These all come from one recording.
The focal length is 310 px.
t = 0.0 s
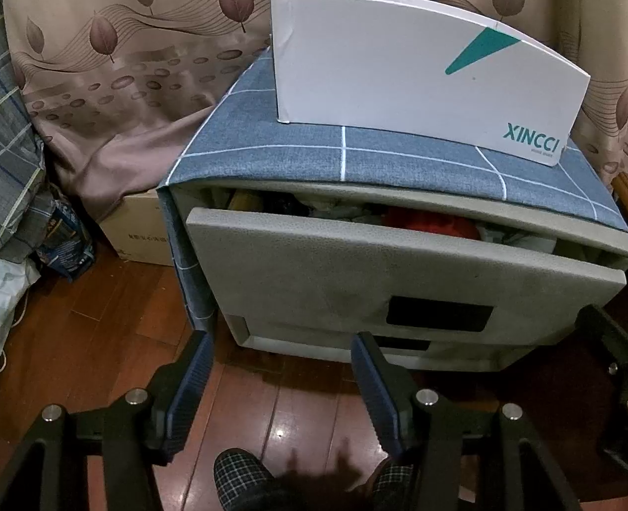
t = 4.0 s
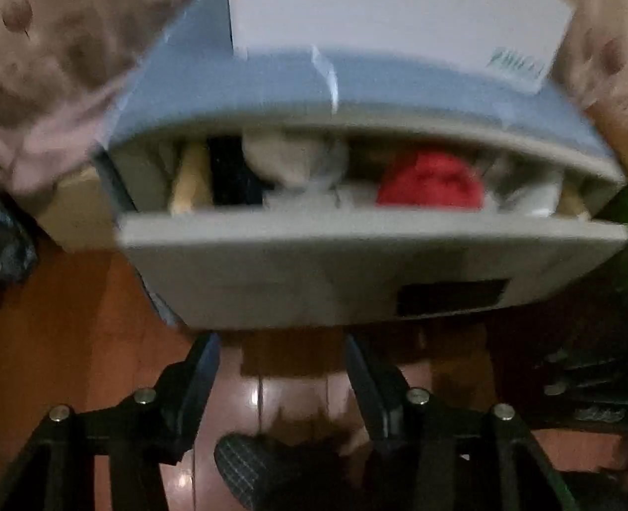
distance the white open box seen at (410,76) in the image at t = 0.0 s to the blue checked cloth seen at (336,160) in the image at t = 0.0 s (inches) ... 4.1
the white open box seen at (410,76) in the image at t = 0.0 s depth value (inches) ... 8.6
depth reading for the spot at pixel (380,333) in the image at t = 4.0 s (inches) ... 22.4
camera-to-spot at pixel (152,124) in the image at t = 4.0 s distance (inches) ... 5.5
